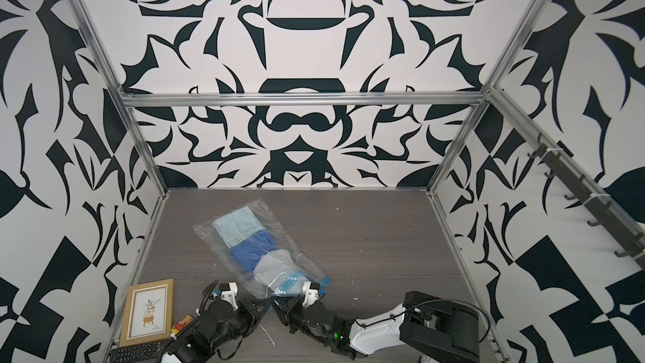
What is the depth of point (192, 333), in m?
0.655
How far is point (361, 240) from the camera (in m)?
1.070
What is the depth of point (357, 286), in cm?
94.5
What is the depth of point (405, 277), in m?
0.977
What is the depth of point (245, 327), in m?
0.725
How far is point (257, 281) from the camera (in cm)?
93.5
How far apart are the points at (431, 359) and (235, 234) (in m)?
0.735
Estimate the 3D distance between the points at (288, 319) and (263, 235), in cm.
35.9
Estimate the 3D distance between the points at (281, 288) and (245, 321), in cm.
15.4
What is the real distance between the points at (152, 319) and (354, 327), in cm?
60.9
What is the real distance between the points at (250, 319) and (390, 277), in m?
0.523
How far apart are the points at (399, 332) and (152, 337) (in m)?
0.698
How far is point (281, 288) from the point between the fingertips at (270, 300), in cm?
4.6
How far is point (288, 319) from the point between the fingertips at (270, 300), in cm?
10.5
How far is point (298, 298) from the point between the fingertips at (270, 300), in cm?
10.9
